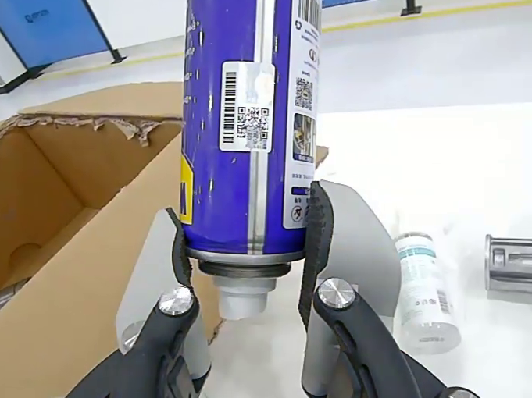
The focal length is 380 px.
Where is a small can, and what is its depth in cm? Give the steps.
Position in the image: (251, 40)
Edge pixels: (184, 126), (315, 130)
Size in the image = sqrt((315 - 184)^2 + (130 - 126)^2) = 131 px
Real size: about 4.0 cm
Depth = focal length * real size / size in the image = 380 * 4.0 / 131 = 11.6 cm
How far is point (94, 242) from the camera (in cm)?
24.9
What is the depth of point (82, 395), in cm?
7.8
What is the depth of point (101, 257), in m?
0.241
